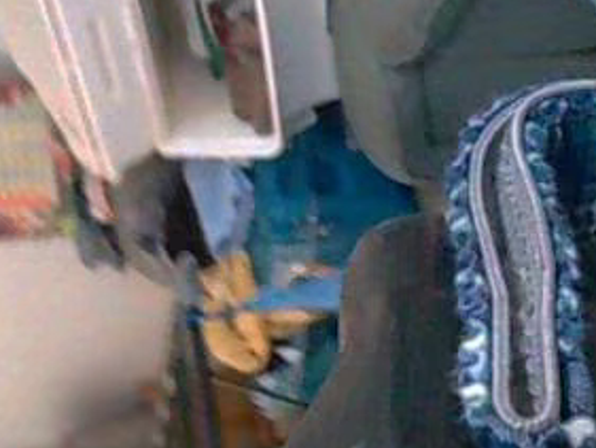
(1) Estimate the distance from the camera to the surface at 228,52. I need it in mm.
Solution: 1194 mm
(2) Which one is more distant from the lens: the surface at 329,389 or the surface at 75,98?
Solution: The surface at 75,98
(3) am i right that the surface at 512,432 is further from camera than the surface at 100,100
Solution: No
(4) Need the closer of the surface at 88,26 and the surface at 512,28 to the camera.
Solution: The surface at 512,28
